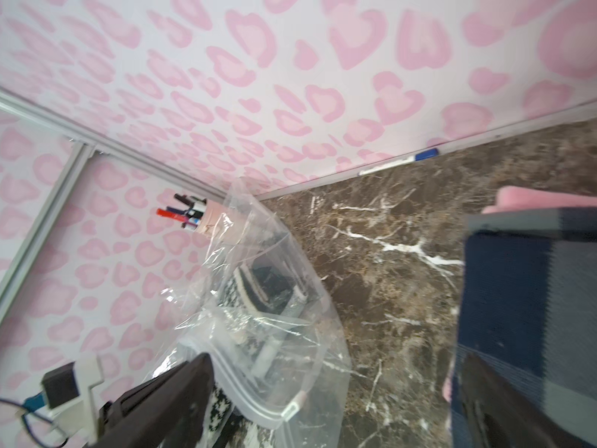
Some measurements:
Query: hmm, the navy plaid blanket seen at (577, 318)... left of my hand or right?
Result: Right.
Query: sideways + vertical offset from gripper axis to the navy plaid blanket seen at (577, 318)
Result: 14.0 cm right, 2.2 cm down.
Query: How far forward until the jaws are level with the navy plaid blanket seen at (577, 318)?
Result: Roughly 4.6 cm.
